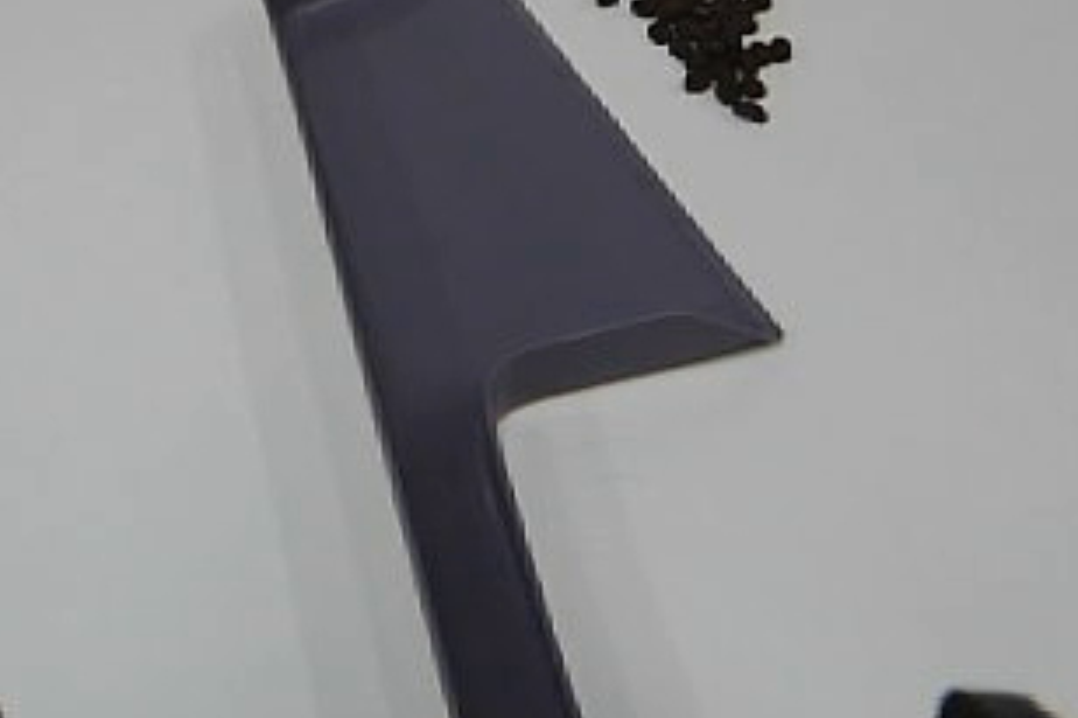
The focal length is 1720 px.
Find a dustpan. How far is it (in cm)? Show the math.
Location: (488, 271)
Edges: (381, 427), (774, 325)
Size in pixels = sqrt((774 - 381)**2 + (427 - 325)**2) = 406 px
Physical size ~ 11.5 cm
Depth = focal length * physical size / size in pixels = 1720 * 11.5 / 406 = 48.7 cm
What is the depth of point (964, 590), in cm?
42.8
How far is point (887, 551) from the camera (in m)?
0.438
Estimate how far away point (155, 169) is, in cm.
55.3
